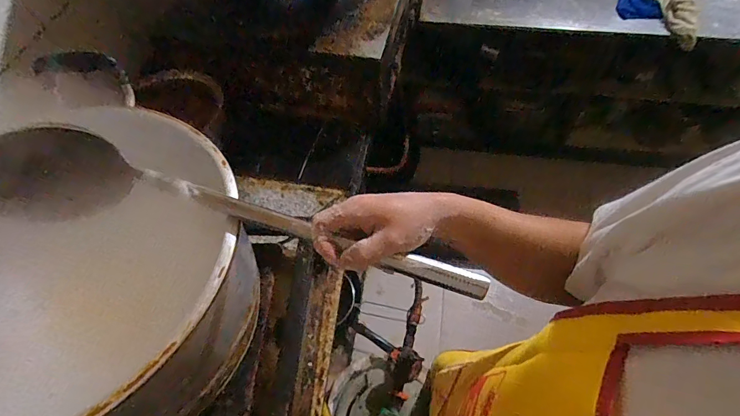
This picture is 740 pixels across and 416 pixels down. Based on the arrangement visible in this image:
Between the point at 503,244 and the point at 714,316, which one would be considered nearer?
the point at 714,316

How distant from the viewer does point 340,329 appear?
4.518 ft

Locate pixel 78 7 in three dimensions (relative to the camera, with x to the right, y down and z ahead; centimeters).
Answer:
(-60.4, -41.5, 83.8)

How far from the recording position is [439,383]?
0.617 meters

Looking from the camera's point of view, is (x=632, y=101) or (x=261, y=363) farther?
(x=632, y=101)

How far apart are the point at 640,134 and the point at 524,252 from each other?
1.539m

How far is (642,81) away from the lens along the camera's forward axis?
134.9 cm

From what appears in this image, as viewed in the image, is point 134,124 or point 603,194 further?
point 603,194

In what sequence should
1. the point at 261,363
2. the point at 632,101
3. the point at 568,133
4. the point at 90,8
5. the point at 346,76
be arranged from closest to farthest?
the point at 261,363 < the point at 90,8 < the point at 346,76 < the point at 632,101 < the point at 568,133

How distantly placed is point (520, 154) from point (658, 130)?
0.528 meters

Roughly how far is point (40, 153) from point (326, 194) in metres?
0.583

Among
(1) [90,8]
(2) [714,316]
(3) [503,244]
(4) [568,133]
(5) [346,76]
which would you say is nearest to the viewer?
(2) [714,316]

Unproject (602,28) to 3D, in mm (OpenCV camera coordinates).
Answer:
(664, -512, 1131)

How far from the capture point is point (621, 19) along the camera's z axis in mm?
1117

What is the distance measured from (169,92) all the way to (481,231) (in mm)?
816

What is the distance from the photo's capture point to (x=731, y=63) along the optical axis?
3.968 ft

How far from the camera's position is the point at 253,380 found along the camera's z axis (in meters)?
0.589

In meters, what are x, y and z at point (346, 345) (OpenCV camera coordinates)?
(-0.083, 0.484, 1.392)

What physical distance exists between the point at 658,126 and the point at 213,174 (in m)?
1.724

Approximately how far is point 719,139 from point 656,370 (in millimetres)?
1806

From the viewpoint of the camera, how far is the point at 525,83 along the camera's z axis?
144.1 centimetres

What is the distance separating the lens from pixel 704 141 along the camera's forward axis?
5.077 feet

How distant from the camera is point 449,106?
1.614 metres
